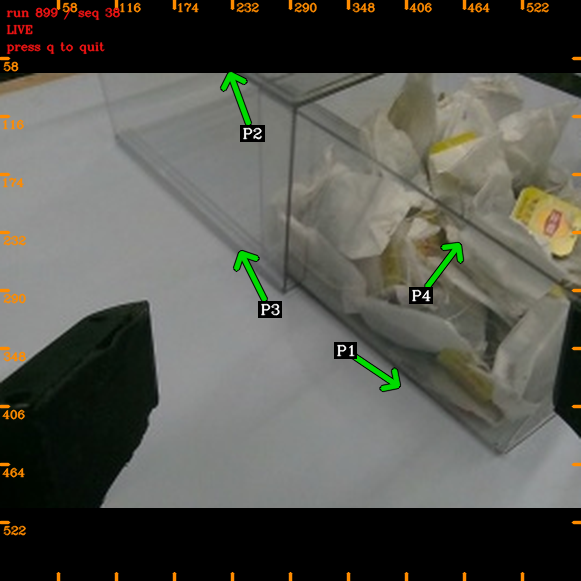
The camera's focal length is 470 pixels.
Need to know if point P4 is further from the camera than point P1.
No
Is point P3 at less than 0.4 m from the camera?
Yes
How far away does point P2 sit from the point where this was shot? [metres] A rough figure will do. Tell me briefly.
Seen from the camera, point P2 lies at a depth of 0.20 m.
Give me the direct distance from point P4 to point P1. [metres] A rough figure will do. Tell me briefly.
The estimated distance from point P1 to point P4 is 0.08 m.
